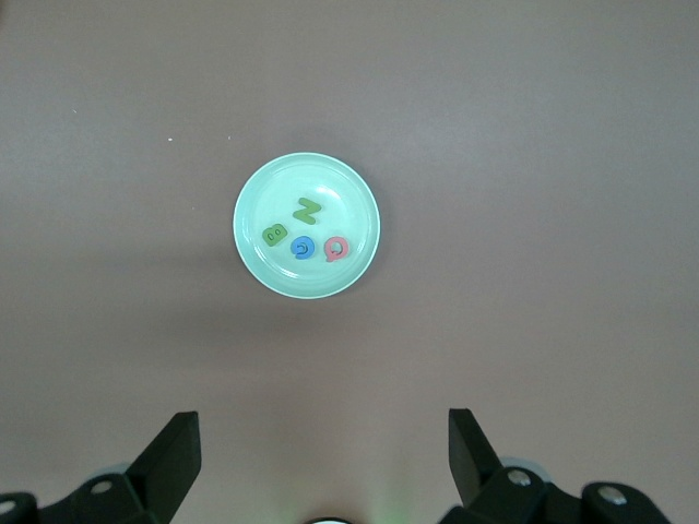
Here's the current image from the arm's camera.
From where this photo was taken, how far away is the pale green plate at (329, 180)? Use a full sentence.
=> Seen from the camera, the pale green plate at (329, 180) lies at a depth of 22.8 inches.
what depth is the point at (130, 413) at
Use a full sentence.
=> The z-distance from the camera to the point at (130, 413) is 25.6 inches.
So how far away from us is the point at (374, 248) in this picture? Use a full sentence.
=> The photo places the point at (374, 248) at a depth of 22.5 inches.
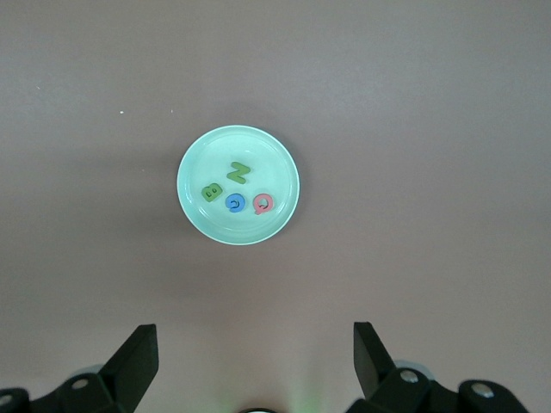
From where this photo was taken, how far away is the green plate at (199, 163)? Use a full sentence.
=> Seen from the camera, the green plate at (199, 163) lies at a depth of 21.6 inches.
what depth is the point at (152, 196) at
Use a full sentence.
=> The z-distance from the camera to the point at (152, 196) is 22.4 inches.
So how far away from us is the point at (73, 85) in this picture? Use a full sentence.
=> The photo places the point at (73, 85) at a depth of 20.6 inches.
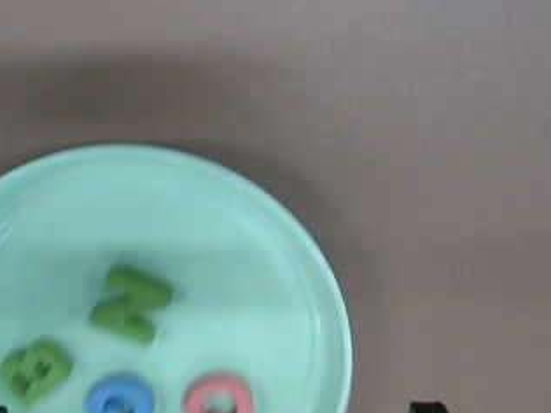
From where this photo was taken, how far away is the pale green plate at (41, 238)? Use a full sentence.
=> Seen from the camera, the pale green plate at (41, 238) lies at a depth of 11.9 inches.
what depth is the point at (329, 77) at
Use a full sentence.
=> The z-distance from the camera to the point at (329, 77) is 11.7 inches.
So how far away from us is the point at (306, 214) in this picture? Use a full sentence.
=> The photo places the point at (306, 214) at a depth of 12.2 inches.
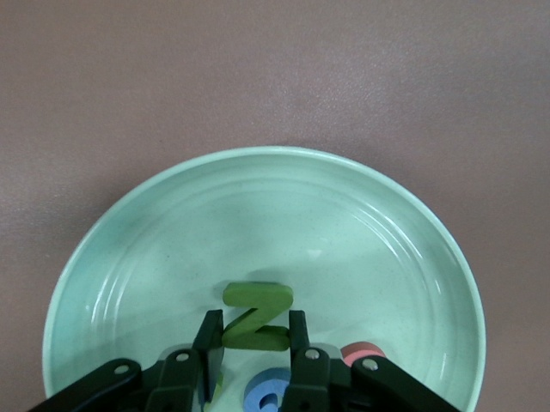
From where this photo was taken, how far away is the point at (435, 229)? Use a full sentence.
=> Seen from the camera, the point at (435, 229) lies at a depth of 5.5 inches.
what depth is the pale green plate at (259, 155) at
Use a full sentence.
=> The z-distance from the camera to the pale green plate at (259, 155) is 5.4 inches.
So how far away from us is the point at (471, 178) in this picture? Use a full sentence.
=> The photo places the point at (471, 178) at a depth of 6.5 inches.
